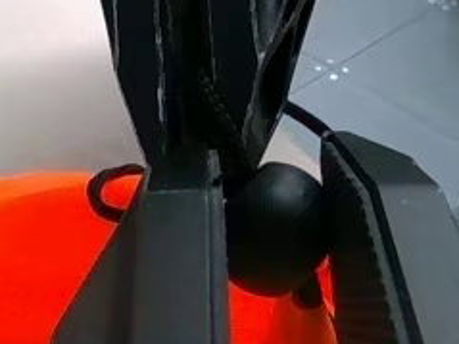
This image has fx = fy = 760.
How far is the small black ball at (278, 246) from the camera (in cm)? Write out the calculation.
Real span ≈ 1.7 cm
Edge pixels: (278, 164), (278, 294)
Span in pixels = 294 - 164 = 130 px
Depth = focal length · real span / span in pixels = 760 · 1.7 / 130 = 9.9 cm
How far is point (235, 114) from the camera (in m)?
0.10
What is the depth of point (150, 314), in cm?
6.6
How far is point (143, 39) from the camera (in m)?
0.11
